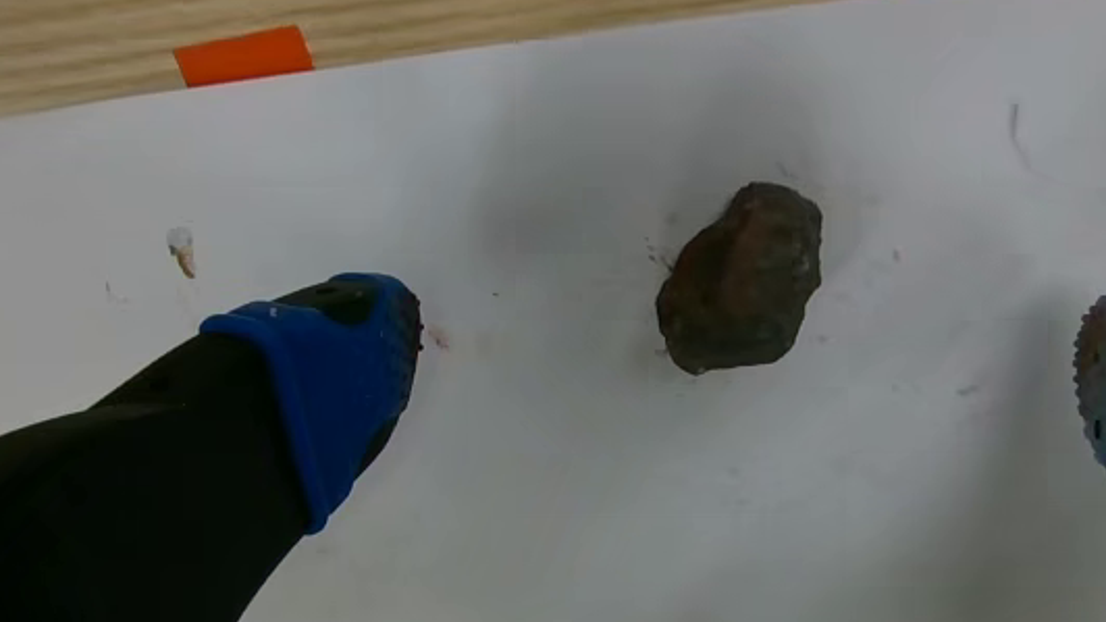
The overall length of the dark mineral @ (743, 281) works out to 1.1 inches.
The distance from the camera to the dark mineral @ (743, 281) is 4.3 inches.
